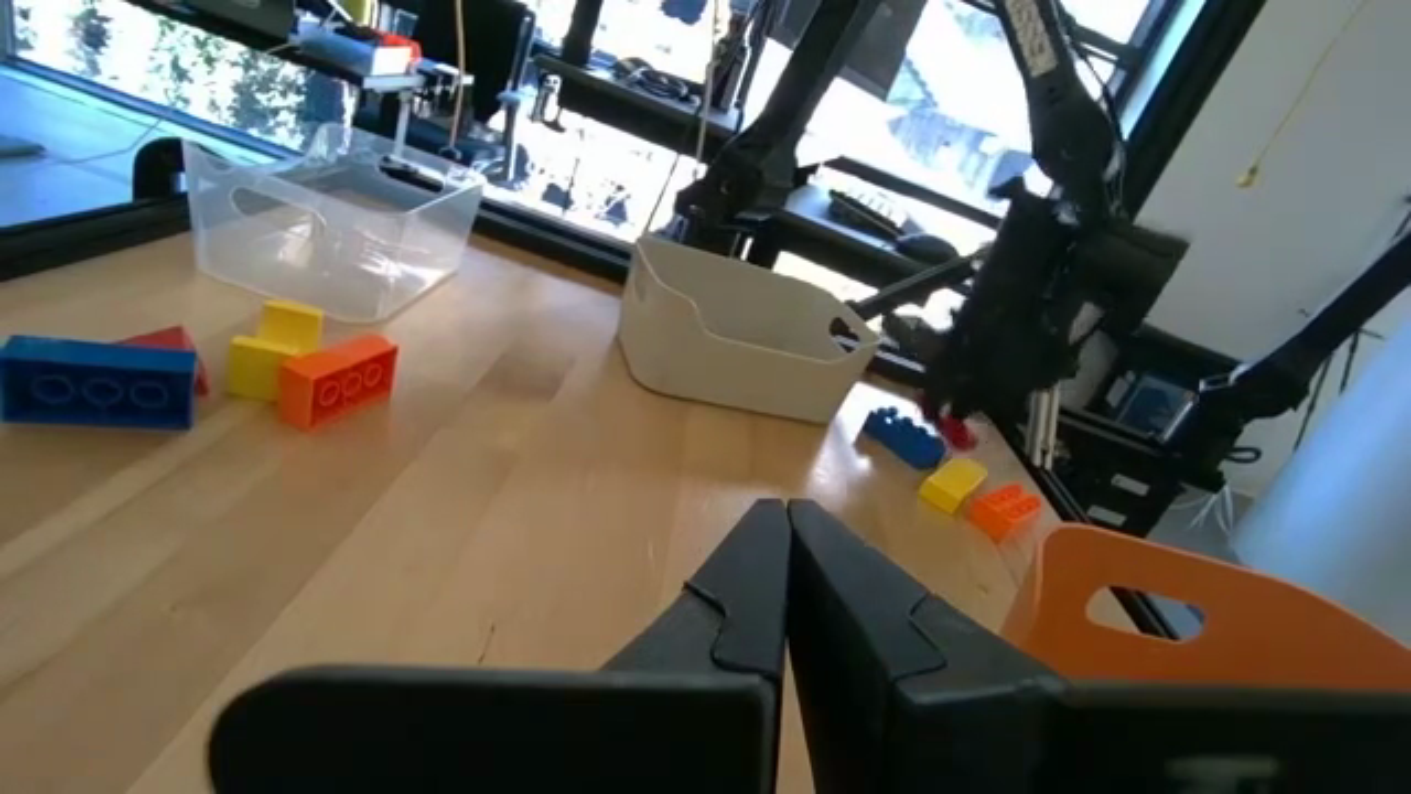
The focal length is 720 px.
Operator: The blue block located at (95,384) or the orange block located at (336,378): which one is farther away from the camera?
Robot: orange block
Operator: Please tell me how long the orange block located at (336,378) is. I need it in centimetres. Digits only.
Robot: 6.7
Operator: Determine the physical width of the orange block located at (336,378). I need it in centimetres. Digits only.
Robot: 3.6
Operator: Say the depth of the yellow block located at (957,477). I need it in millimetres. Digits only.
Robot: 564
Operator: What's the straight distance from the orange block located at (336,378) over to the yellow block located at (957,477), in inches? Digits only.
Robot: 17.4
